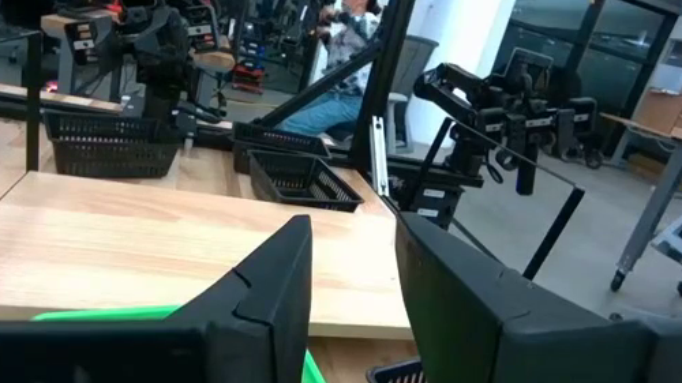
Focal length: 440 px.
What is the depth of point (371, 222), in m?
0.523
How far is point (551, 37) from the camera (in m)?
3.727
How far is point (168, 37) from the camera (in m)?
0.561
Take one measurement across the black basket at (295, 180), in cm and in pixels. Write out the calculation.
True span ≈ 13.5 cm
Opposite edges: (251, 174), (349, 186)
Span in the image = √((349 - 251)² + (186 - 174)²) = 99 px
